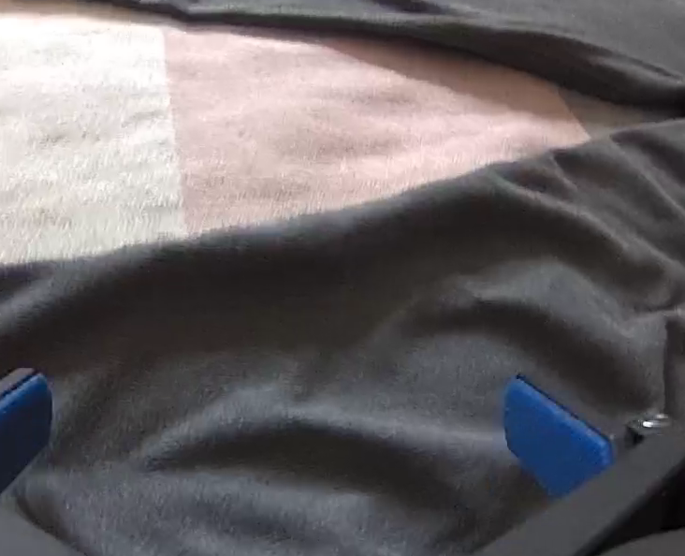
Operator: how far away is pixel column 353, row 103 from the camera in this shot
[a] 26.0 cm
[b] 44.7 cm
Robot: a
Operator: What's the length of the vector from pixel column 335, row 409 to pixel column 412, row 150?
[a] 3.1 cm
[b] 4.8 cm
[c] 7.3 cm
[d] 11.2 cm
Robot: d
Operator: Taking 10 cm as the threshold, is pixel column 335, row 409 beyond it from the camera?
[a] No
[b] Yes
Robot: b
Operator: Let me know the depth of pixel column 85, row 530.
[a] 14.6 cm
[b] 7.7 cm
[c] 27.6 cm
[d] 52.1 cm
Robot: a
